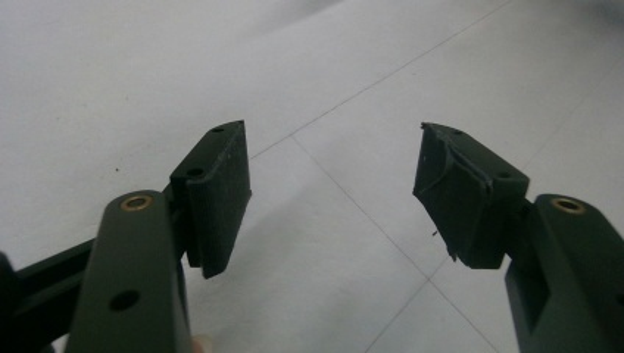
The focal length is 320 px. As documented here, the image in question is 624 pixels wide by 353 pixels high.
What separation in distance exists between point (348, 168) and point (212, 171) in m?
0.090

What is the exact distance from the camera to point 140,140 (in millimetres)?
148

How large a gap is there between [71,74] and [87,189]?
0.068 meters

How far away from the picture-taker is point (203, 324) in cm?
11.5

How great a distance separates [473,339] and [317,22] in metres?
0.197

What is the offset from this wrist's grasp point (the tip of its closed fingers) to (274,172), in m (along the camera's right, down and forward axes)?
(-0.022, 0.003, 0.043)

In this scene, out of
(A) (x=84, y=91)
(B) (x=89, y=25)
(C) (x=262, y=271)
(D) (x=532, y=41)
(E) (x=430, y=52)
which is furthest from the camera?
(D) (x=532, y=41)

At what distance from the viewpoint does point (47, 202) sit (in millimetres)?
128

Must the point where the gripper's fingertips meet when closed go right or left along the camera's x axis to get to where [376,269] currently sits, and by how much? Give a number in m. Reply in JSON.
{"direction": "right", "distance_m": 0.022}

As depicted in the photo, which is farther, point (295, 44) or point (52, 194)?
point (295, 44)

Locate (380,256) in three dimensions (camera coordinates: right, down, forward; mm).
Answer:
(30, 35, 139)

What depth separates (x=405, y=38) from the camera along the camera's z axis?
0.705 ft

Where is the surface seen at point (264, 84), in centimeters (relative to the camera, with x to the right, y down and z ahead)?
(-2.7, -5.1, 17.7)

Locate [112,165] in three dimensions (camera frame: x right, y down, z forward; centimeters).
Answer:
(-8.8, -0.5, 14.0)

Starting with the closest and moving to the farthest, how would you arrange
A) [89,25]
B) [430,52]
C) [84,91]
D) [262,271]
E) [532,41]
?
[262,271]
[84,91]
[89,25]
[430,52]
[532,41]

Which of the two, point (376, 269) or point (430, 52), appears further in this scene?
point (430, 52)

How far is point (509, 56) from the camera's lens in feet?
0.736

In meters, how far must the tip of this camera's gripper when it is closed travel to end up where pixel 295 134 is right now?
0.060

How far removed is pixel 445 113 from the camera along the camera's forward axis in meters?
0.187

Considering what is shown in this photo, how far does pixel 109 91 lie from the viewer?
0.518 feet

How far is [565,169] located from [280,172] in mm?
161

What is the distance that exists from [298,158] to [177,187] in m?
0.083

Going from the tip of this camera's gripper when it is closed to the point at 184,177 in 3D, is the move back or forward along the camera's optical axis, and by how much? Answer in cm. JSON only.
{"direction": "back", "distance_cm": 3.0}

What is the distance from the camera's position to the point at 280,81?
180 millimetres

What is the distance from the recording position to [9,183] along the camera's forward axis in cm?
12.9

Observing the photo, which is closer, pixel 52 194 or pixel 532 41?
pixel 52 194

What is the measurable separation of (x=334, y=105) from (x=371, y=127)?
2.4 centimetres
